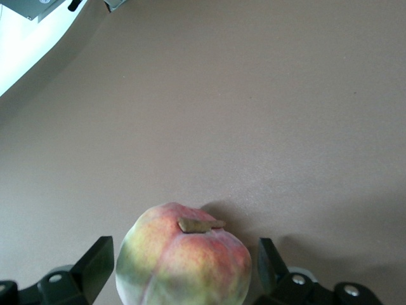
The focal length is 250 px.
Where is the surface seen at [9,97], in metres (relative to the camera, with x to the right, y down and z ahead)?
(-0.320, -0.091, 0.398)

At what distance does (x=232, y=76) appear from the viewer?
204mm

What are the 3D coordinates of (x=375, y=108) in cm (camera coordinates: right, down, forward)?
(10.6, -2.8, 15.0)

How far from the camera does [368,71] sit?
0.16 metres

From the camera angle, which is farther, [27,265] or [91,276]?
[27,265]

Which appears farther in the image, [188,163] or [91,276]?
[188,163]

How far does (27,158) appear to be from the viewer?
33.8cm

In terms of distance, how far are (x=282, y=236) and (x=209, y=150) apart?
85 millimetres

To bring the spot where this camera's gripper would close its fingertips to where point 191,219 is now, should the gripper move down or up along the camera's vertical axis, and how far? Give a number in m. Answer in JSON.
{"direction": "up", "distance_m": 0.021}

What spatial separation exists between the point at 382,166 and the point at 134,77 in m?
0.23

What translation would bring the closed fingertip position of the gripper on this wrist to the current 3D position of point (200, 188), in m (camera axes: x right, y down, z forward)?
(0.008, -0.032, 0.035)

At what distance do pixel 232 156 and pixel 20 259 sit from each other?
302 millimetres

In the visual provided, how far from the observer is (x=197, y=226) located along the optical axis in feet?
0.46

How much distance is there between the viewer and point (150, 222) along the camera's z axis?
14.1cm

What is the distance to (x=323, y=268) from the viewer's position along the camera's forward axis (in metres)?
0.15

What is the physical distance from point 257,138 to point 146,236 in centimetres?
10.3

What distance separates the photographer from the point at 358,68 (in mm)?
159

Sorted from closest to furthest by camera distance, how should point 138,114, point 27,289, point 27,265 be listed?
point 27,289 → point 138,114 → point 27,265

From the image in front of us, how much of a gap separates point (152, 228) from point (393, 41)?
18.6 cm

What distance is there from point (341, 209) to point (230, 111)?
106 millimetres

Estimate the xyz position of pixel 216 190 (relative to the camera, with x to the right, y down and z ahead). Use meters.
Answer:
(0.009, 0.029, 0.192)

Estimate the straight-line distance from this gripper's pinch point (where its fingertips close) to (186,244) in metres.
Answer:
0.04

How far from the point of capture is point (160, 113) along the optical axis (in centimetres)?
23.6

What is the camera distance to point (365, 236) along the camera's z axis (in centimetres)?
14.1

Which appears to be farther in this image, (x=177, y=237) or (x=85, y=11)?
(x=85, y=11)

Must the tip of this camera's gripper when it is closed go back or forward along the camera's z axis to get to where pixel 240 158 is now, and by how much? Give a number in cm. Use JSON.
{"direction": "forward", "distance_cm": 2.4}

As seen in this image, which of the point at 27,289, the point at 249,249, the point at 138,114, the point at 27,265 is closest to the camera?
the point at 27,289
